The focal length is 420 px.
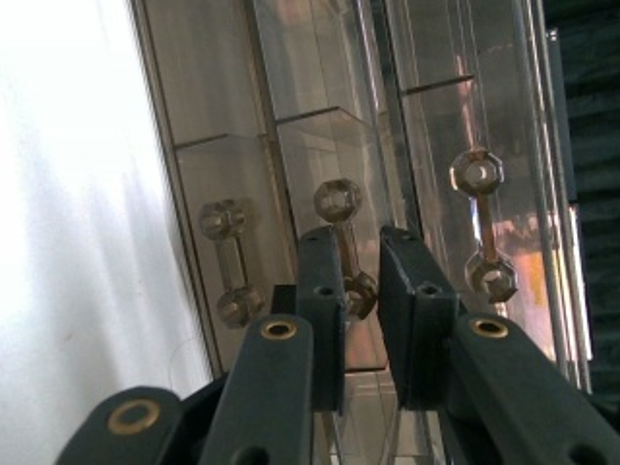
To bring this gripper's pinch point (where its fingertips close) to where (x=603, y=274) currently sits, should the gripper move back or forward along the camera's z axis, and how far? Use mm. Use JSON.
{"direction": "forward", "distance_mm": 2039}

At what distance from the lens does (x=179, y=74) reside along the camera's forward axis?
0.394ft

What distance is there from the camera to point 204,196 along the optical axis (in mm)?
124

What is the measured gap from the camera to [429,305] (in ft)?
0.23

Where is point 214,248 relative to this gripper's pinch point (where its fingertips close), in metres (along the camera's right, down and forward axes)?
(-0.040, -0.002, 0.011)

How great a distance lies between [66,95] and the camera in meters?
0.10

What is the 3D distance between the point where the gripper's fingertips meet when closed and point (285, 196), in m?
0.03

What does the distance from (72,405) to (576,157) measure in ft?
8.20

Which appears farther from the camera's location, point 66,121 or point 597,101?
point 597,101

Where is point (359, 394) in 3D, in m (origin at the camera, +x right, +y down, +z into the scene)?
(0.012, 0.038, 0.099)

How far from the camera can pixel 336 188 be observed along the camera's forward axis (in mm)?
93

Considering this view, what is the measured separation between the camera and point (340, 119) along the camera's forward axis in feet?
0.30

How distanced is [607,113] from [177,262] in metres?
2.50

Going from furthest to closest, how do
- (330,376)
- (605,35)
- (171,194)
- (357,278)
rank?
1. (605,35)
2. (171,194)
3. (357,278)
4. (330,376)

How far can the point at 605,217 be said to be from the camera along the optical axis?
2.11m

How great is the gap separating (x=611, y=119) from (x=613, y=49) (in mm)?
325

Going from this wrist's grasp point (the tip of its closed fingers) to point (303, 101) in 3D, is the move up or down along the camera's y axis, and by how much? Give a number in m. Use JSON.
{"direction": "up", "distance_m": 0.036}

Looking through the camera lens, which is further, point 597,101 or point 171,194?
point 597,101

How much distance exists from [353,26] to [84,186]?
7.1 cm

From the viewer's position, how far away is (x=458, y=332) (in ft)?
0.21

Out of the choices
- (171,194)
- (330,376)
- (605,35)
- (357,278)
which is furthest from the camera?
(605,35)

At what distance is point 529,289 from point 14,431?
4.01 inches

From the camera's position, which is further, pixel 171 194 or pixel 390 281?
pixel 171 194

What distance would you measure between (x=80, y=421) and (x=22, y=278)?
0.03 meters

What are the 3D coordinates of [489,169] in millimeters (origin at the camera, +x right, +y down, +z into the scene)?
(36, -12, 82)

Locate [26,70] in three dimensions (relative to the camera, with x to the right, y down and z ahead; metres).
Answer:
(-0.059, -0.034, 0.088)

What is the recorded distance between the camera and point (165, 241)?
0.407 ft
